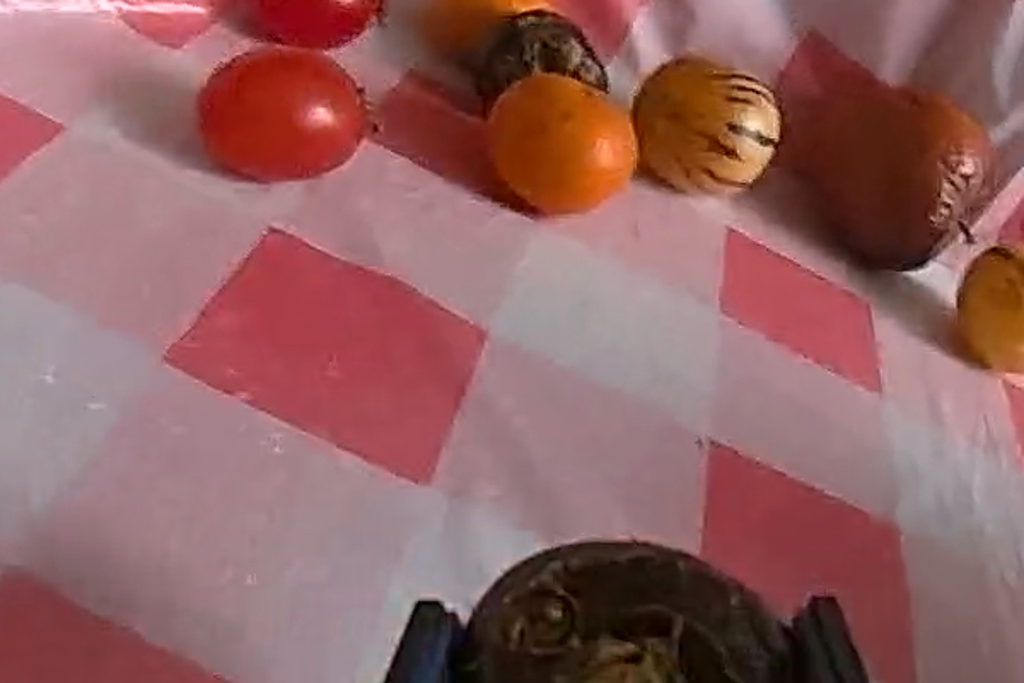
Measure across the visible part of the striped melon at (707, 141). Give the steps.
Real size ≈ 4.4 cm
Edge pixels: (707, 58), (707, 195)
Size in the image = 195 − 58 = 137 px
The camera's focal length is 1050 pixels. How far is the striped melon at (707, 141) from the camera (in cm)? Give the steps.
Depth = focal length × real size / size in the image = 1050 × 4.4 / 137 = 33.7 cm
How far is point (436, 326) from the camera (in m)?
0.23
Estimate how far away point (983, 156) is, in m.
0.35
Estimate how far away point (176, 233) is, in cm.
21.4
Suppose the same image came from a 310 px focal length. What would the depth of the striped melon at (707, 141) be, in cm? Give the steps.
Depth = focal length × real size / size in the image = 310 × 4.4 / 137 = 10.0 cm
